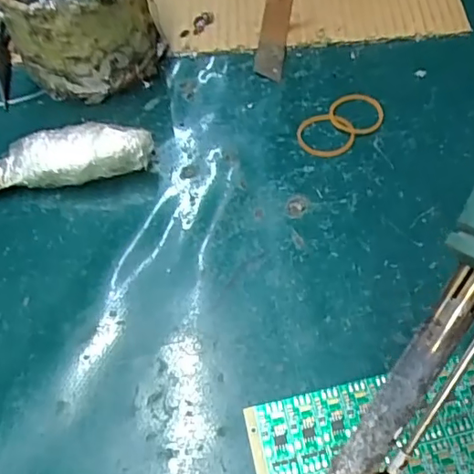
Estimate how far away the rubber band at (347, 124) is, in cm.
32.0
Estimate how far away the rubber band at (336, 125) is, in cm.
31.3
